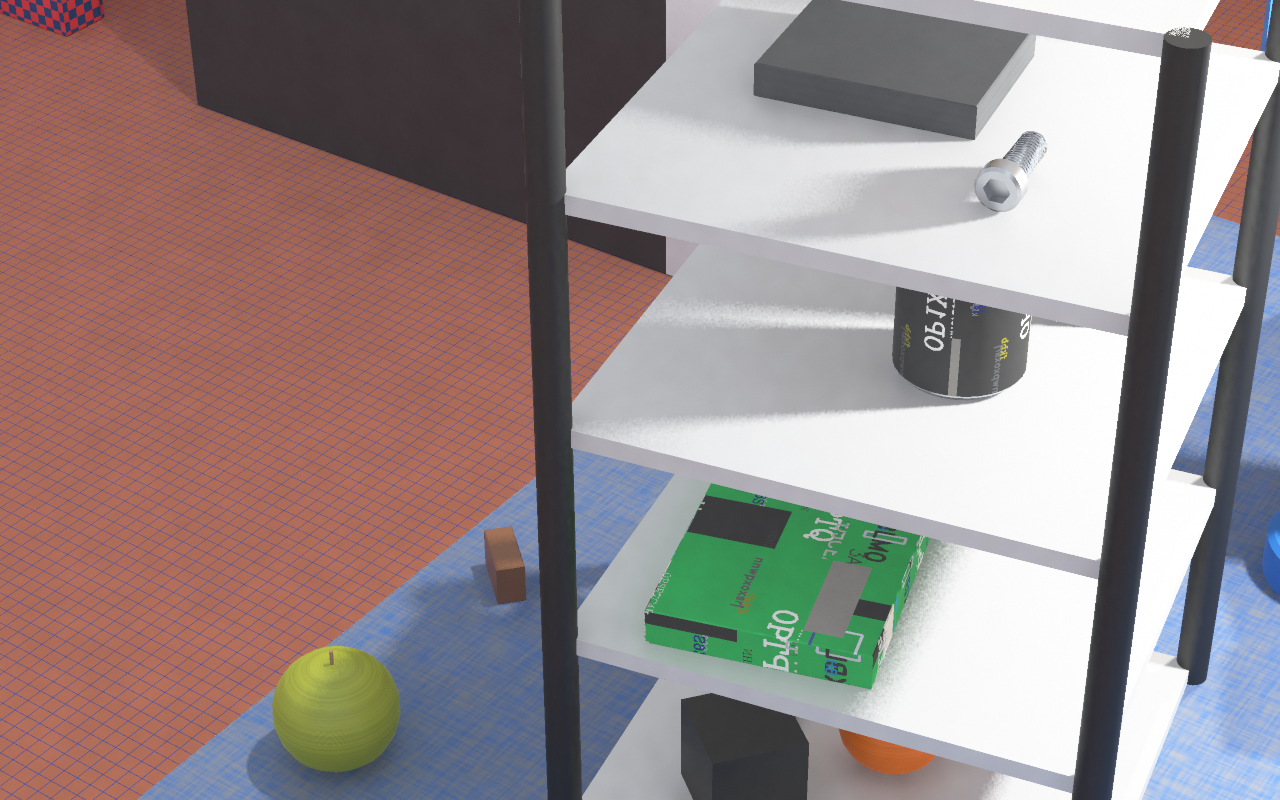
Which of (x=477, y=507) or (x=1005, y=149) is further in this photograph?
(x=477, y=507)

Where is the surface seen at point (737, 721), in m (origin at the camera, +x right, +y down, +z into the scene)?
(0.058, 0.191, 1.520)

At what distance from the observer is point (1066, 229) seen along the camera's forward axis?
125.6cm

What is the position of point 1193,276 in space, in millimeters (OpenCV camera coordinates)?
(323, -72, 1494)

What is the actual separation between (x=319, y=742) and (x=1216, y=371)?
78.4 cm

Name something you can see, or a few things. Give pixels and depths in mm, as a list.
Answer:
- bolt (1010,173): 1255 mm
- box (894,66): 1357 mm

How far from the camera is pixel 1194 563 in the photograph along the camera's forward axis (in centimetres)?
160.4

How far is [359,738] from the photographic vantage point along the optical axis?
5.094 feet

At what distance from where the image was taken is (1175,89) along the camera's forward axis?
1110 millimetres

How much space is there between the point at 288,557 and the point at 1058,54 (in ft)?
5.112

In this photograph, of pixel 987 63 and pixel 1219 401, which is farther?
pixel 1219 401

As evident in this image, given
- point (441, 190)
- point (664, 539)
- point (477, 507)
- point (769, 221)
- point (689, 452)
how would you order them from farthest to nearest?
point (441, 190), point (477, 507), point (664, 539), point (689, 452), point (769, 221)

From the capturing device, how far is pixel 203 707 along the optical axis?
259.4cm

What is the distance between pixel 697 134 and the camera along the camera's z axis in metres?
1.338

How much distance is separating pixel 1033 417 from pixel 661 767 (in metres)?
0.355

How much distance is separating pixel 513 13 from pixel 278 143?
0.514 metres

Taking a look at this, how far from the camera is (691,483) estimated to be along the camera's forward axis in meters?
1.574

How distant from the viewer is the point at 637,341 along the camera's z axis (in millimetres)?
1441
